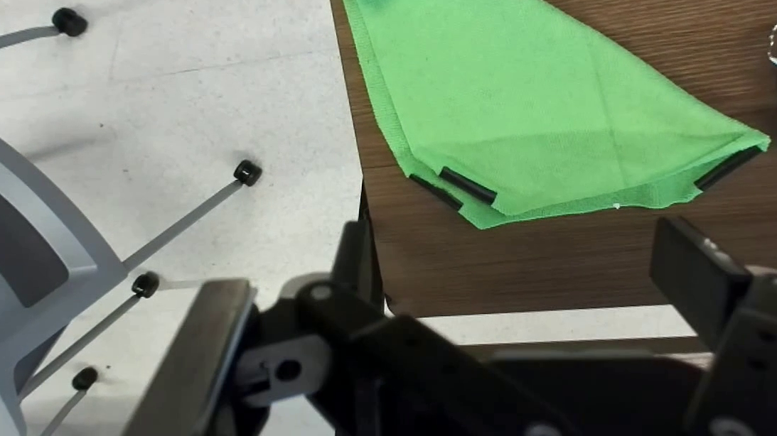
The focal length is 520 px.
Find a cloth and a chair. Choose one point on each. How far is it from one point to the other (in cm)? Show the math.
Cloth: pixel (510, 87), depth ~ 38.8 cm
Chair: pixel (35, 266), depth ~ 79.2 cm
Offset across the image ~ 68.3 cm
Depth offset = 79.2 - 38.8 = 40.4 cm
Straight-line distance = sqrt(offset across the image**2 + depth offset**2) = sqrt(68.3**2 + 40.4**2) = 79.4 cm
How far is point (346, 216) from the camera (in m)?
1.191
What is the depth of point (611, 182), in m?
0.398
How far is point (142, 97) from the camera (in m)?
1.203
